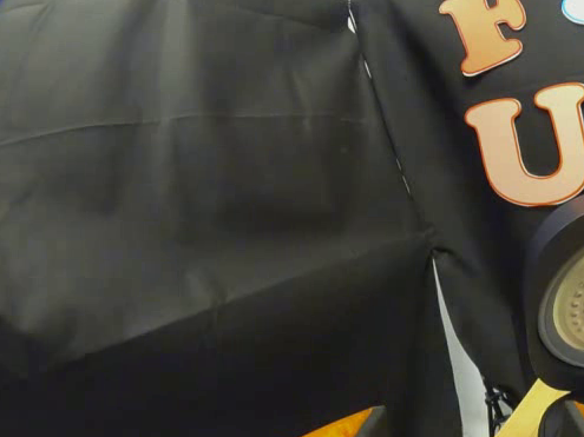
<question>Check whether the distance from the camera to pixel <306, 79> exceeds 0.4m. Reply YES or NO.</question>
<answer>YES</answer>
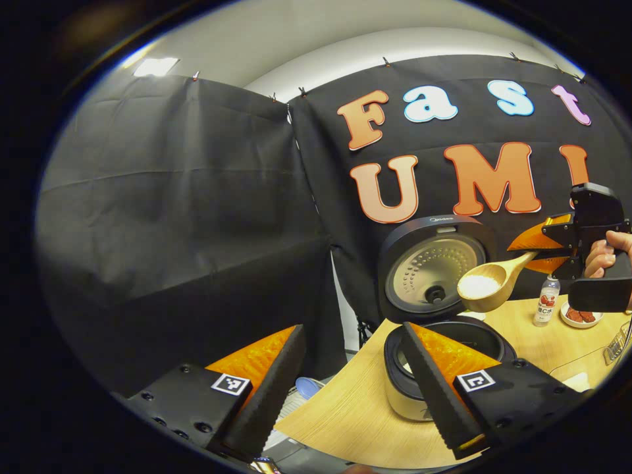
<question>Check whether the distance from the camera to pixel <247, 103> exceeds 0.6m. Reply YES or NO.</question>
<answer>YES</answer>
